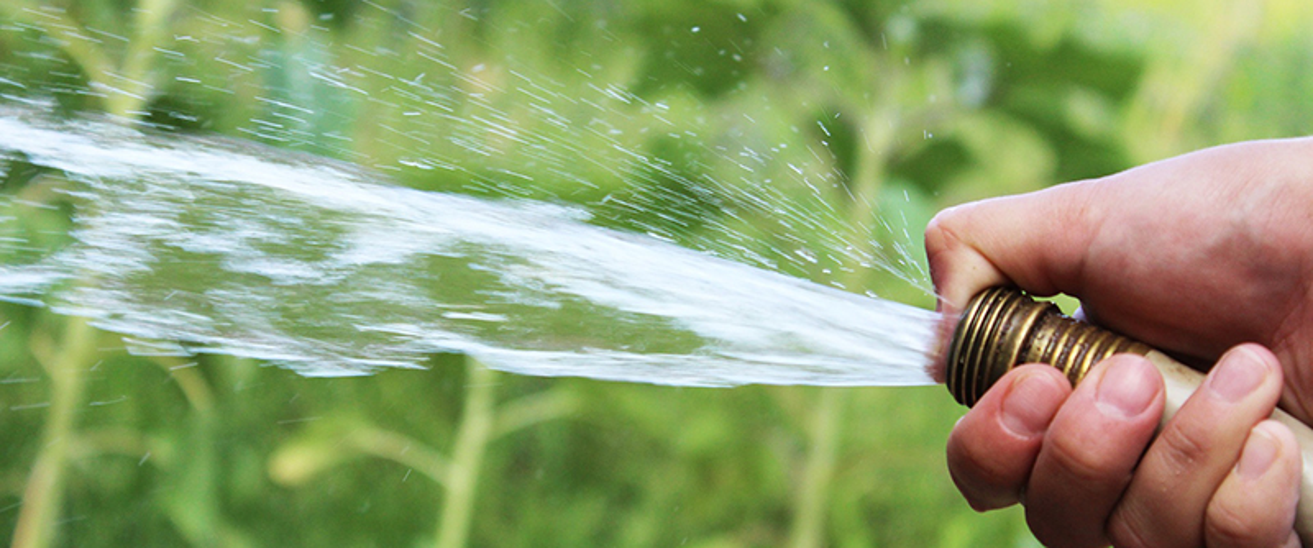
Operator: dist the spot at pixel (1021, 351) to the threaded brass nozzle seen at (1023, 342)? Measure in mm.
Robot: 2 mm
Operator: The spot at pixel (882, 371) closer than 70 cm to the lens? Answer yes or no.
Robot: yes
